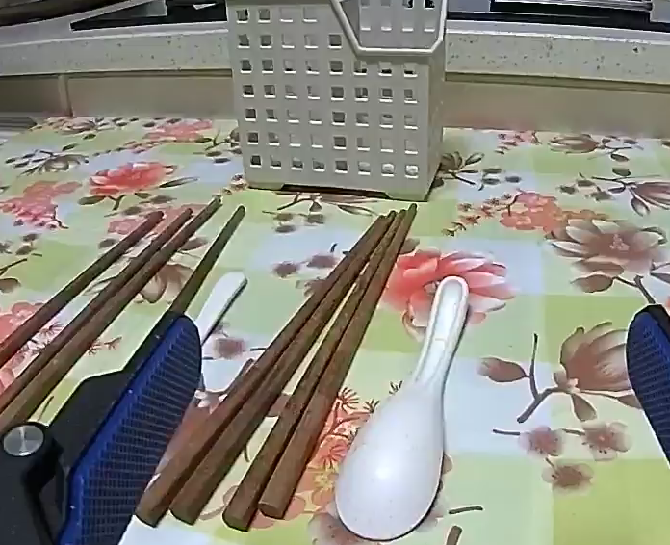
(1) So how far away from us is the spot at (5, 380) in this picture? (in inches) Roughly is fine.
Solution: 10
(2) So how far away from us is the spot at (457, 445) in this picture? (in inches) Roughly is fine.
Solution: 9
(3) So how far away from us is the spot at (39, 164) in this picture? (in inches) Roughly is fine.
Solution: 21
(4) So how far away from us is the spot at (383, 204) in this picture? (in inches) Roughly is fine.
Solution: 16
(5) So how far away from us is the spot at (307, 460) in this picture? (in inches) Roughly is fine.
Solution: 9
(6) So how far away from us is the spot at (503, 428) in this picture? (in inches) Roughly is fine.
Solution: 9
